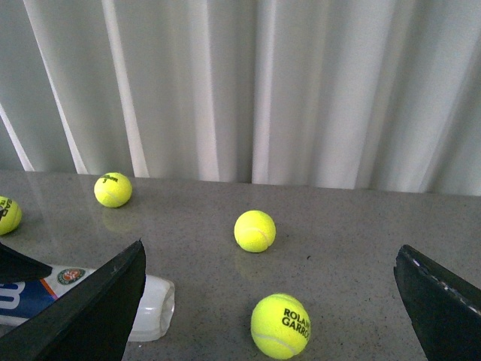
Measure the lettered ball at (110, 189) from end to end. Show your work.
Real span ~ 6.9 cm
Endpoints: (94, 189), (131, 189)
Apparent span = 131 - 94 = 37 px
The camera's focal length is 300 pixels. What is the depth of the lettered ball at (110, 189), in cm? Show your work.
Depth = focal length * real span / apparent span = 300 * 6.9 / 37 = 55.9 cm
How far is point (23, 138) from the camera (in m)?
0.691
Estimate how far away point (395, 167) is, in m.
0.667
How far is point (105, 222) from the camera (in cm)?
56.6
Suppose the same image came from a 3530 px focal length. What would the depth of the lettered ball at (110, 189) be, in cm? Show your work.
Depth = focal length * real span / apparent span = 3530 * 6.9 / 37 = 658.3 cm
